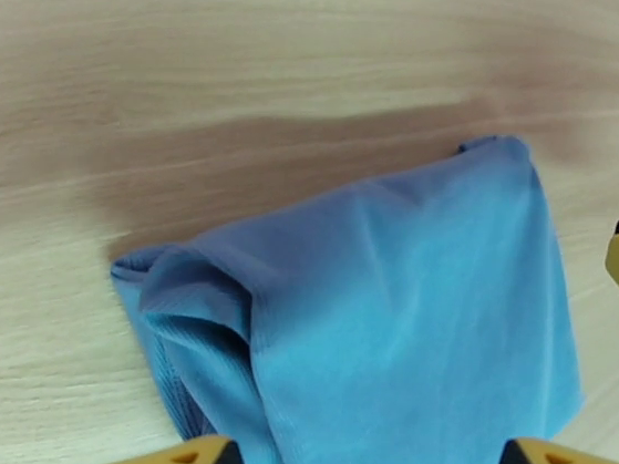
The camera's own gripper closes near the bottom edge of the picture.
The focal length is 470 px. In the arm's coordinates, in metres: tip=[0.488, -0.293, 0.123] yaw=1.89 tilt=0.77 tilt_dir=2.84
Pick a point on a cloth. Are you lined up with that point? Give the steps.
Cloth: pixel (392, 330)
Where the gripper would land, going straight down: (281, 404)
Error right in the picture ≈ 0.044 m
Error up in the picture ≈ 0.022 m
Picture right, in the arm's axes = (cos(yaw), sin(yaw)) = (cos(1.89), sin(1.89)) = (-0.314, 0.949)
Picture up, in the arm's axes = (-sin(yaw), cos(yaw)) = (-0.949, -0.314)
Move = error right · picture right + error up · picture up = 0.044 · (-0.314, 0.949) + 0.022 · (-0.949, -0.314) = (-0.035, 0.035) m
Goal = tip + move = (0.488, -0.293) + (-0.035, 0.035) = (0.453, -0.258) m
Distance to move = √((-0.035)² + 0.035²) = 0.049 m
Lined up (within 0.02 m)? 0.049 ≥ 0.02, so no
